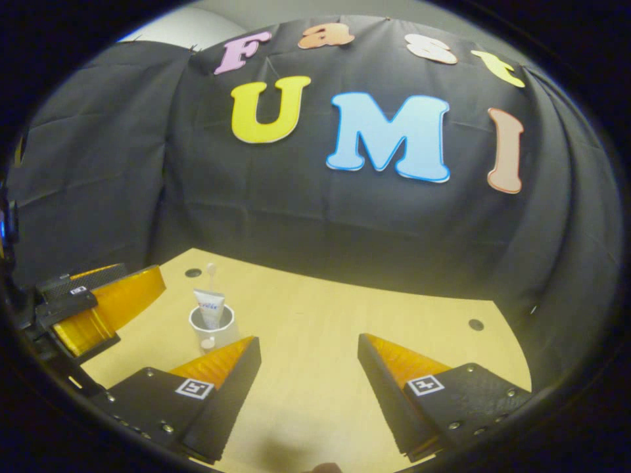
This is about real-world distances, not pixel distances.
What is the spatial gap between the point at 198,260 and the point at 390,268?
62.5 cm

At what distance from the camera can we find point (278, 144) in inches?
24.86

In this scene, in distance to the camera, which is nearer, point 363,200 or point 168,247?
point 363,200

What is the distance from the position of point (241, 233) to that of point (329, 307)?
46.7cm

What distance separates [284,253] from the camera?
728mm

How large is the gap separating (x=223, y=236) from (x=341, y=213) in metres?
0.48

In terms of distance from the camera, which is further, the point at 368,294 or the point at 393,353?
the point at 368,294

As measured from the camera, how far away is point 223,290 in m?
0.50

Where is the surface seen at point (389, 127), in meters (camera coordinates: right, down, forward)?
(0.218, -0.364, 0.513)

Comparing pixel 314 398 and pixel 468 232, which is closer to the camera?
pixel 314 398

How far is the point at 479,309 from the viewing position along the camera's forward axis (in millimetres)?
472

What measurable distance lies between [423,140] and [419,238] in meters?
0.33

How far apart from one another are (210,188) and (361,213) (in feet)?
1.94

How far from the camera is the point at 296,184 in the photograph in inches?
25.63

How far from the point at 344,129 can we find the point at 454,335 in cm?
71.5

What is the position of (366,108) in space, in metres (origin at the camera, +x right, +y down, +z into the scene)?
(0.158, -0.446, 0.519)

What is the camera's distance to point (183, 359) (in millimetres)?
261

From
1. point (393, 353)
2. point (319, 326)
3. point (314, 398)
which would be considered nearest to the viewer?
point (393, 353)

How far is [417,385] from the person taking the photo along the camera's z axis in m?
0.06

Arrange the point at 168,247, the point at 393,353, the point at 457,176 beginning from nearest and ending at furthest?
1. the point at 393,353
2. the point at 457,176
3. the point at 168,247

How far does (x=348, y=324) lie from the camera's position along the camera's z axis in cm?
43.4

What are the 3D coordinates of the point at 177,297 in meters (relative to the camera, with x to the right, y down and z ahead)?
(-0.344, 0.172, 0.424)

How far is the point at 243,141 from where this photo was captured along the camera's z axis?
661 millimetres
